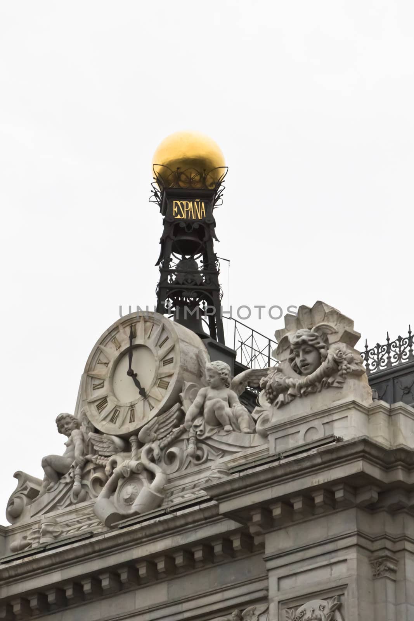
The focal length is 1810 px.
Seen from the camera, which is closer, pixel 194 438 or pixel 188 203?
pixel 194 438

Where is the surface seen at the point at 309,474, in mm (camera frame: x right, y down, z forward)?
(1737, 2787, 30625)

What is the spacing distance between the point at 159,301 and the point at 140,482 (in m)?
6.95

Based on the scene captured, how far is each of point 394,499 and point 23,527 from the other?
363 inches

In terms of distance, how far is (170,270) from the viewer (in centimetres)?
4094

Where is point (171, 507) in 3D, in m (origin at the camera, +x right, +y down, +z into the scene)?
(-0.65, 3.63, 33.25)

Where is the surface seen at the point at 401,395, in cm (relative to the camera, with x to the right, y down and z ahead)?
(412, 180, 3825)

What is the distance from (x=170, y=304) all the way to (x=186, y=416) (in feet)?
24.2

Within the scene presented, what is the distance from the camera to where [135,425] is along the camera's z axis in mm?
35375

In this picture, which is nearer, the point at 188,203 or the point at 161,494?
the point at 161,494

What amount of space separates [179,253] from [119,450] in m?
7.33

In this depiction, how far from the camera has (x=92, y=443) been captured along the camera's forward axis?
3609 centimetres

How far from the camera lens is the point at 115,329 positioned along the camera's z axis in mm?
36625

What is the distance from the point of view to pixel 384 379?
3856 cm

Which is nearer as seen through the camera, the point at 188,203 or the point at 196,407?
the point at 196,407

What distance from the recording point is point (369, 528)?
100 feet

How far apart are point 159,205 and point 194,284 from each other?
2256mm

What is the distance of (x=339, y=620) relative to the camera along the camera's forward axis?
2966 cm

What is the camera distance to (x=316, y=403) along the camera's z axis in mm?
32062

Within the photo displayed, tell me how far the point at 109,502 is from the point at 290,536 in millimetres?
4802

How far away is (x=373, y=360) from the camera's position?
38.8 metres
